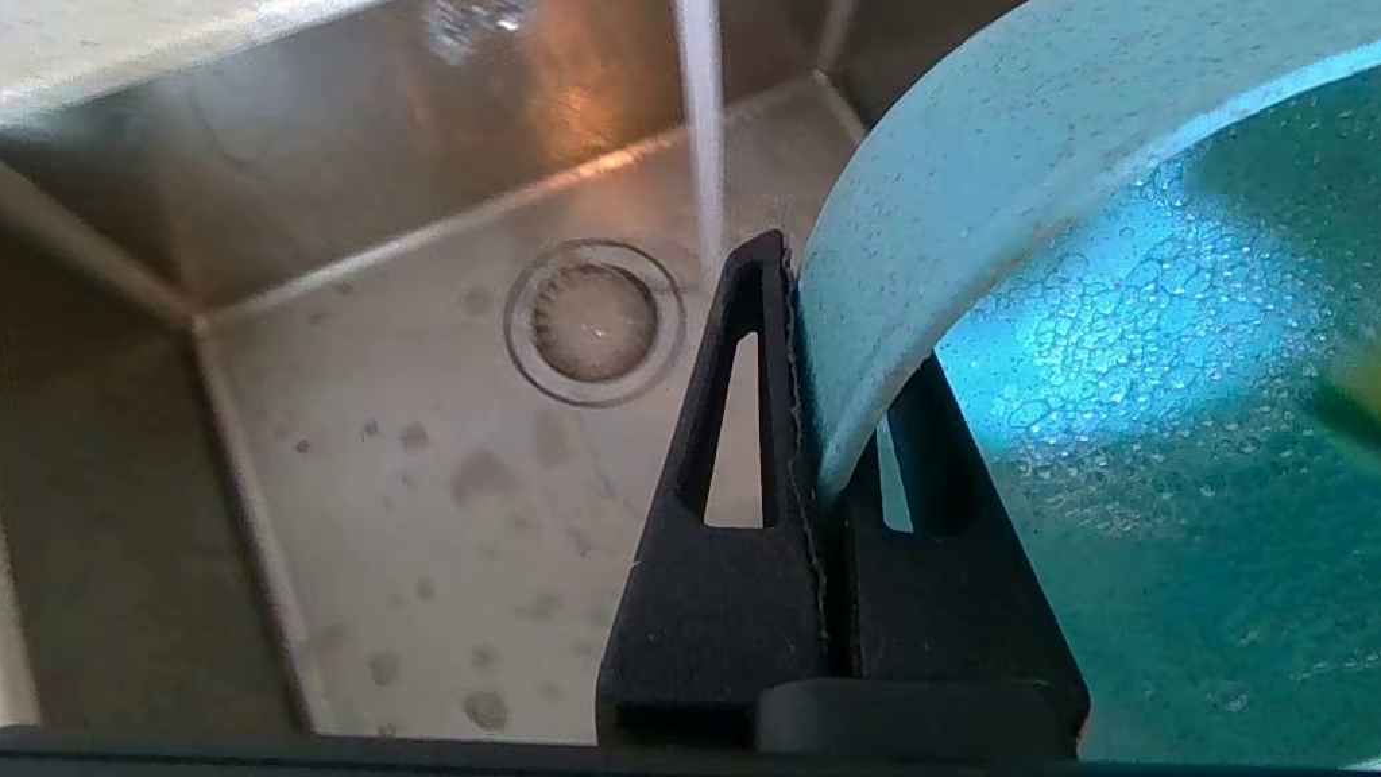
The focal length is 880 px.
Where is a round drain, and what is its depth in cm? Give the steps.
Location: (592, 306)
Edge pixels: (506, 323), (684, 323)
Size in pixels = 684 − 506 = 178 px
Actual size ≈ 11.8 cm
Depth = focal length × actual size / size in pixels = 880 × 11.8 / 178 = 58.3 cm
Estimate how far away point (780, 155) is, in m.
0.636
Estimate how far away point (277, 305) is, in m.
0.569
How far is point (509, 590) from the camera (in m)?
0.512
